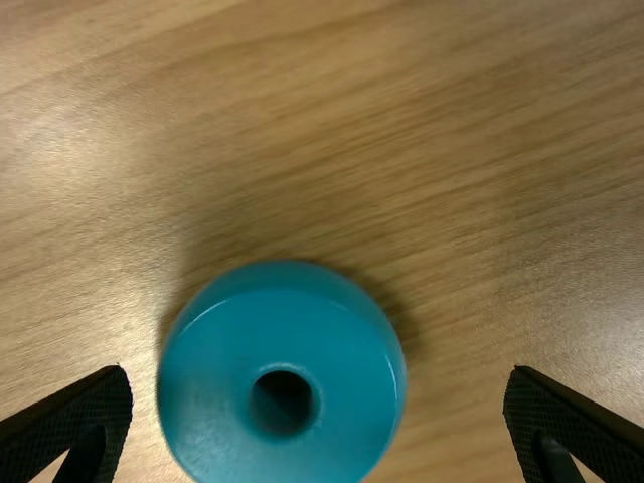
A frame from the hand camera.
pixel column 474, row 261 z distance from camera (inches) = 4.3
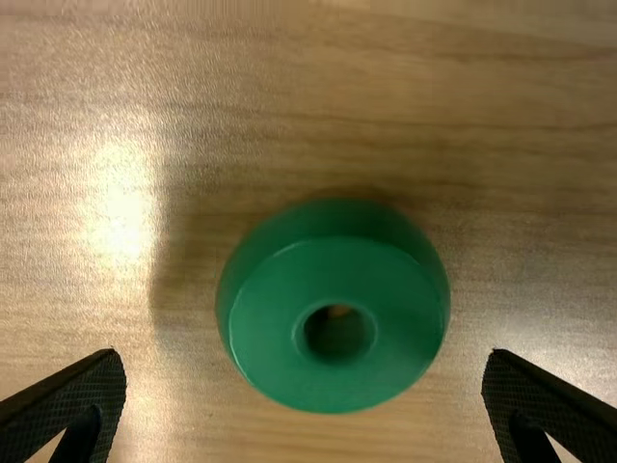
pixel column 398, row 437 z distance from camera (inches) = 5.1
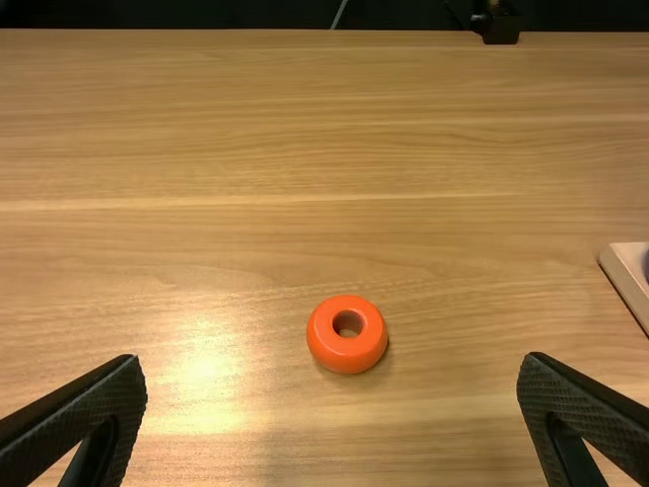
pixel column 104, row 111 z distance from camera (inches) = 15.1
